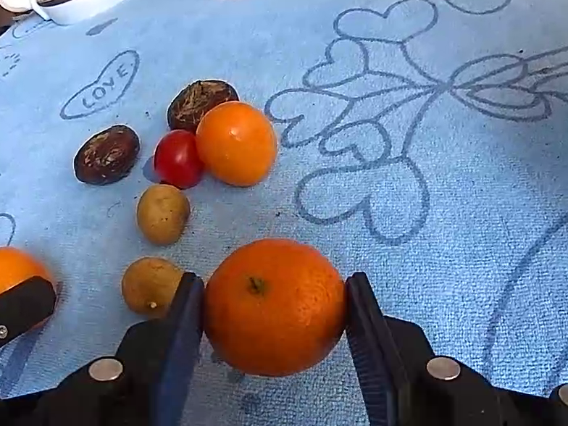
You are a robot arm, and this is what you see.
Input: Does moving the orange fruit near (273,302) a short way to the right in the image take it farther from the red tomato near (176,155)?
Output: yes
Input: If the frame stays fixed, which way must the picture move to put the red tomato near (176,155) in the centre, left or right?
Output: right
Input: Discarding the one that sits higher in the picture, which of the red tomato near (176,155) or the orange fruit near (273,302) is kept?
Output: the orange fruit
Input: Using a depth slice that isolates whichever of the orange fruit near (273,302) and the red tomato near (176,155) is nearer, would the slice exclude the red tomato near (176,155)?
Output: yes
